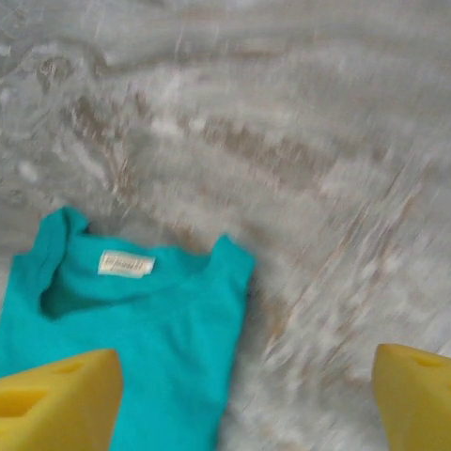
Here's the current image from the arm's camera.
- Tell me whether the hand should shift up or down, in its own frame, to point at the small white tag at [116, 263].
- down
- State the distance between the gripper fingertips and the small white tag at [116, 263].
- about 0.213 m
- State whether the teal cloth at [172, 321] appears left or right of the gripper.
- left
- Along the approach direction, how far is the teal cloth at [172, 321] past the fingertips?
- about 0.137 m
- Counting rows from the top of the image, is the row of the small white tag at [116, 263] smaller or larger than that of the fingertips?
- smaller
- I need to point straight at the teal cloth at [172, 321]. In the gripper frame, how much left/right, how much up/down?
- 0.051 m to the left; 0.101 m down
